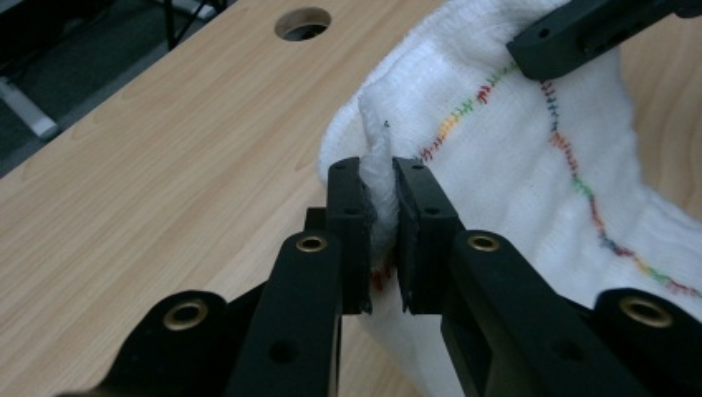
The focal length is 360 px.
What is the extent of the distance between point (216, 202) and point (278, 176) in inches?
1.62

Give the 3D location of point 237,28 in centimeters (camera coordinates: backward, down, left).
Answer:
(-31.6, -15.0, 10.0)

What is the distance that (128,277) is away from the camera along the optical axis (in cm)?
19.8

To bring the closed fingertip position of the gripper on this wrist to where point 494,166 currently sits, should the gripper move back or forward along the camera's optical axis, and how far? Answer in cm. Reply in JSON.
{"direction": "forward", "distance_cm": 3.1}

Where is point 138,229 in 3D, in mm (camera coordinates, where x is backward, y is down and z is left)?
(-214, 18, 128)

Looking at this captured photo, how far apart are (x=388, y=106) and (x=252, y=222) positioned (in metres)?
0.127

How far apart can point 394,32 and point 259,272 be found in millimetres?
213

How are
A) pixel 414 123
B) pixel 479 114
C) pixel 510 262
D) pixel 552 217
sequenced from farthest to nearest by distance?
pixel 552 217 → pixel 479 114 → pixel 414 123 → pixel 510 262

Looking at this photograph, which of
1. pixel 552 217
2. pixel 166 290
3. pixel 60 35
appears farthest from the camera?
pixel 60 35

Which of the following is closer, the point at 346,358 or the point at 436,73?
the point at 436,73

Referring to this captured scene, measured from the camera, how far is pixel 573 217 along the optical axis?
0.165 meters

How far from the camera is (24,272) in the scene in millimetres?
208

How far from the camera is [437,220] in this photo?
78 millimetres

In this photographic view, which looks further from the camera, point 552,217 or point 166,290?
point 166,290

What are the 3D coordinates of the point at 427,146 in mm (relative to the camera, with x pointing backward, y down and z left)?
(-110, -16, -24)

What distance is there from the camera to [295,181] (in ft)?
0.719

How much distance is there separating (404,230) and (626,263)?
0.447ft

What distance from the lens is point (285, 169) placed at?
22.5cm

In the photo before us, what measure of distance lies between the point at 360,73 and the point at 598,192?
0.559 ft

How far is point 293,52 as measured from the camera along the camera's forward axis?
0.287 meters

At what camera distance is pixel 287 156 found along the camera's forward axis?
0.230 meters

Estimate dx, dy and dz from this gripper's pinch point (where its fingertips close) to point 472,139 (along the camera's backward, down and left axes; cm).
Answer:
(-2.6, -1.7, -4.0)

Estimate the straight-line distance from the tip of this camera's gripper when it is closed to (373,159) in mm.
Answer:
11

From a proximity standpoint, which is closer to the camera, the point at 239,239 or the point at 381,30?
the point at 239,239

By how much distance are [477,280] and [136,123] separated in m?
0.282

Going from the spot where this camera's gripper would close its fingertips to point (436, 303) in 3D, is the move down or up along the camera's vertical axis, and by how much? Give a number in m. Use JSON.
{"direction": "down", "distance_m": 0.030}

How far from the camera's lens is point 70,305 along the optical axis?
0.193 metres
